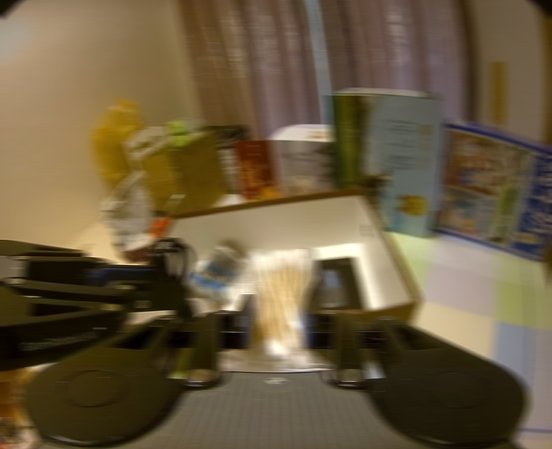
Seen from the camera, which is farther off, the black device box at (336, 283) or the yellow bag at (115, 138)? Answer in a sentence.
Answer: The yellow bag is farther.
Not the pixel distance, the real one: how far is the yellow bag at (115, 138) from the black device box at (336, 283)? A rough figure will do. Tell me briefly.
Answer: Roughly 147 cm in a straight line.
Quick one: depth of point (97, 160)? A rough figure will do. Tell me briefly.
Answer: Estimated at 127 cm.
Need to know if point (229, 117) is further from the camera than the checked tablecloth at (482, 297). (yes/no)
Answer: Yes.
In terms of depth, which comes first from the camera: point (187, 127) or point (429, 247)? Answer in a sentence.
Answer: Point (429, 247) is nearer the lens.
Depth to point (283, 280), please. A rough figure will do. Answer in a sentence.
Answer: That's 14 cm.
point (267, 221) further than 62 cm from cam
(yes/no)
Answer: No.
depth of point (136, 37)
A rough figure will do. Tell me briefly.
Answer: 115 cm or so.
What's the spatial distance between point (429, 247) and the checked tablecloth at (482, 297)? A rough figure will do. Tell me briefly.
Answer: Best guess: 15 cm.
